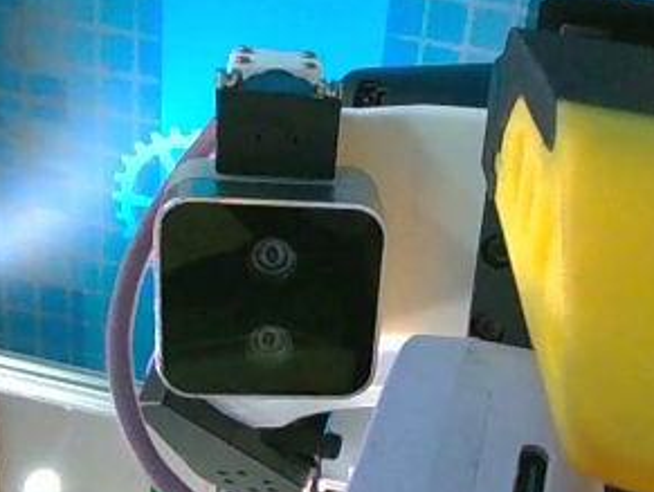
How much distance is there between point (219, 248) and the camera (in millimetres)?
160

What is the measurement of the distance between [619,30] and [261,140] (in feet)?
0.217

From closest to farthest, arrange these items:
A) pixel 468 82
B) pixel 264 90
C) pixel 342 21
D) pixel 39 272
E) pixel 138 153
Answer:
pixel 264 90
pixel 468 82
pixel 342 21
pixel 138 153
pixel 39 272

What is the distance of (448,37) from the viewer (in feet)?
2.324

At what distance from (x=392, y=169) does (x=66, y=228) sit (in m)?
0.748

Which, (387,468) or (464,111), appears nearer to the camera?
(387,468)

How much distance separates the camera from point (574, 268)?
73mm

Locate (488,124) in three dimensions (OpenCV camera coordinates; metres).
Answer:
(0.026, -0.019, 0.139)

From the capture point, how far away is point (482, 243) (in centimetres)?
16.0

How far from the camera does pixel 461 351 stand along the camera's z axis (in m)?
0.096

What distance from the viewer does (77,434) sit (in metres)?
3.752

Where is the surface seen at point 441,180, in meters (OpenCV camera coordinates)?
(0.023, -0.013, 0.171)

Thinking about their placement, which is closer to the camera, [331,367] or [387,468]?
[387,468]

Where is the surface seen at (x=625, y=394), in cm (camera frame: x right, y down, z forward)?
(2.6, 1.3, 7.5)

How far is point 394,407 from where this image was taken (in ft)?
0.298

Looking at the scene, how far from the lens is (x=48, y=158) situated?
0.849 metres

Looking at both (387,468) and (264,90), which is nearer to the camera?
(387,468)

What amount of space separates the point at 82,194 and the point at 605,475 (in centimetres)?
81.9

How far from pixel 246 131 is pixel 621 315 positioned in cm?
10.3

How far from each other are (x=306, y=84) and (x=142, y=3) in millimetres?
641

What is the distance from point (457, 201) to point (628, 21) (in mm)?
47

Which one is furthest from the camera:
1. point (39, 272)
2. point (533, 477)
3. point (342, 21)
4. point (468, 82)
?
point (39, 272)

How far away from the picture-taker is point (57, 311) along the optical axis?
0.917 meters
